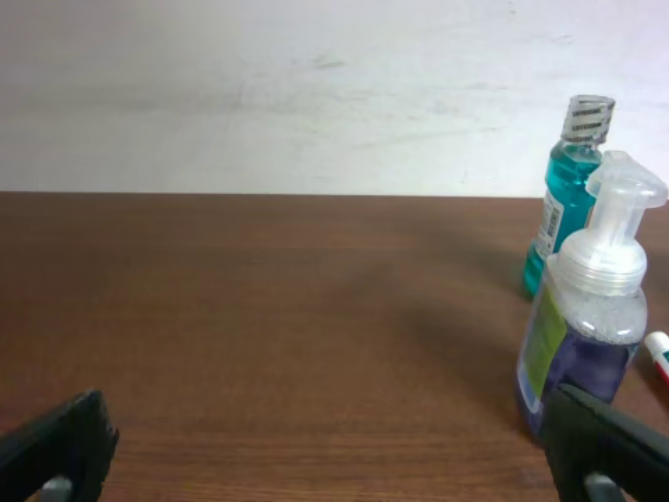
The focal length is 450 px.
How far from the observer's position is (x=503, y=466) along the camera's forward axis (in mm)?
270

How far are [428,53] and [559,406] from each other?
20.66 inches

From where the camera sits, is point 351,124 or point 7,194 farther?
point 7,194

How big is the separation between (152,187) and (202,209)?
10.4 cm

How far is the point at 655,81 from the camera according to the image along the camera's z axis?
1.771ft

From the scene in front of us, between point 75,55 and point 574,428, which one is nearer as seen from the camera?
point 574,428

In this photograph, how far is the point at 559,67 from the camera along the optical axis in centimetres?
53.7

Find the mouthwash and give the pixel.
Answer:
[565, 195]

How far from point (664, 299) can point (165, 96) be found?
598 mm

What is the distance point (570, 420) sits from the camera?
3.35 inches

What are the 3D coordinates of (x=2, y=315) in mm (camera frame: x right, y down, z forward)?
(-300, 58, 402)

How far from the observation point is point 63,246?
1.680 feet

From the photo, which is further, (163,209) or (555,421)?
(163,209)

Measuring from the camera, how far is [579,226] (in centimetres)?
36.9

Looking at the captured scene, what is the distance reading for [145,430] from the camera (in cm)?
29.5

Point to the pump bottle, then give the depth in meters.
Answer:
(587, 307), 0.236 meters

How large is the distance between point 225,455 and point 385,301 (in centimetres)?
19.7

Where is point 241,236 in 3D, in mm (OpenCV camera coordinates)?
(-109, -17, 530)

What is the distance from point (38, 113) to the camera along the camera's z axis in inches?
23.54
